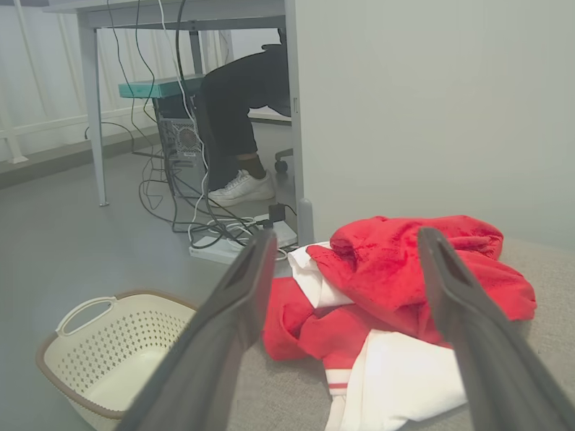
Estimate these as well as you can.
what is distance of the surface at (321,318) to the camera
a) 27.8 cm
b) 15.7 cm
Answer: a) 27.8 cm
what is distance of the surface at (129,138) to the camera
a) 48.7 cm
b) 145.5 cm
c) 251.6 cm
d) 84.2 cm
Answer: c) 251.6 cm
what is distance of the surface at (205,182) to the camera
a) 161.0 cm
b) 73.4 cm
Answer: a) 161.0 cm
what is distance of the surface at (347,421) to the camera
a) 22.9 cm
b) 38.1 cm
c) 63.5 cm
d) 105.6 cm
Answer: a) 22.9 cm
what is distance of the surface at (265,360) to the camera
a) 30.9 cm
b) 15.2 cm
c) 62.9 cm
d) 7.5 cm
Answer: a) 30.9 cm
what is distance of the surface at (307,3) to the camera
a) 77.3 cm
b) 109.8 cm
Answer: a) 77.3 cm
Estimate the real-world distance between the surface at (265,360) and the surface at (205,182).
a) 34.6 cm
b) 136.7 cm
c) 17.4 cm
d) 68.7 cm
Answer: b) 136.7 cm
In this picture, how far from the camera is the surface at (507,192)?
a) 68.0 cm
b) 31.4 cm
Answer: a) 68.0 cm
